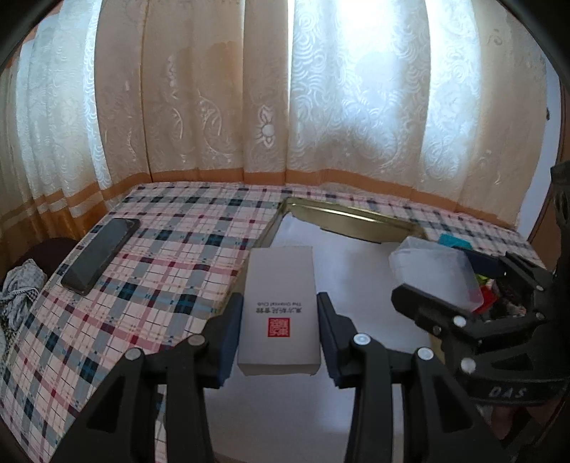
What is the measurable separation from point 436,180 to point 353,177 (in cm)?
19.8

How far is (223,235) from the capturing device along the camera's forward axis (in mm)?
296

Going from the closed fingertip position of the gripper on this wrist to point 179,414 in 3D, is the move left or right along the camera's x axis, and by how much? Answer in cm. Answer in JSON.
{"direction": "left", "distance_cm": 2.7}

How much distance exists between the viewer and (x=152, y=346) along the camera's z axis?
16.2 cm

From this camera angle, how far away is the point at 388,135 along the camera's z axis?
33.7cm

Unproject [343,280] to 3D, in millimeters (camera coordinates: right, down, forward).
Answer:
(72, 41, 232)

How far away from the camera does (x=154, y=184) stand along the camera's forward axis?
1.412 feet

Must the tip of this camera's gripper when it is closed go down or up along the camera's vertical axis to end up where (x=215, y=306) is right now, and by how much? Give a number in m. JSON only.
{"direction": "down", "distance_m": 0.028}

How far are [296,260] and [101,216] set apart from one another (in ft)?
2.073

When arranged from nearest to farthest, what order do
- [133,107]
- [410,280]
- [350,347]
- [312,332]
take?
[350,347] < [312,332] < [410,280] < [133,107]

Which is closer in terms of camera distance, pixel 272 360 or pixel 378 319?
pixel 272 360

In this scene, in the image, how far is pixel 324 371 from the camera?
6.01 inches

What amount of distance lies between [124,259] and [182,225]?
0.105 meters

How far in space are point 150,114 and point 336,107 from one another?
0.371 meters

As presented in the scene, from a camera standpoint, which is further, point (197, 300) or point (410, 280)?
point (197, 300)

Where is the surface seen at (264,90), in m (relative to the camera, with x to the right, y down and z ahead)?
(-0.023, -0.257, 0.299)

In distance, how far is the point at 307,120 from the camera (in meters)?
0.335

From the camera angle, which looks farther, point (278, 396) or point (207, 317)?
point (207, 317)

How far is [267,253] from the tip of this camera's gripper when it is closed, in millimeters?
30

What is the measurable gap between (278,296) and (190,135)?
0.395 m

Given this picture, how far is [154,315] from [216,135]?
1.110ft

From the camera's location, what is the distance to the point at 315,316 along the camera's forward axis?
0.106 metres

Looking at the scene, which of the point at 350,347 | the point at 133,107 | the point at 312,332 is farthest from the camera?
the point at 133,107

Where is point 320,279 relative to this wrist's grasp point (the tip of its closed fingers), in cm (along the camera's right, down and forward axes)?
(4.5, 0.4, 10.2)

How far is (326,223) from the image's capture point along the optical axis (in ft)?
0.974

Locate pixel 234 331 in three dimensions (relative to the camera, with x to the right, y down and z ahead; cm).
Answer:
(-2.0, 4.0, 9.3)

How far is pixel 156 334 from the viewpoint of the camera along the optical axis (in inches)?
6.80
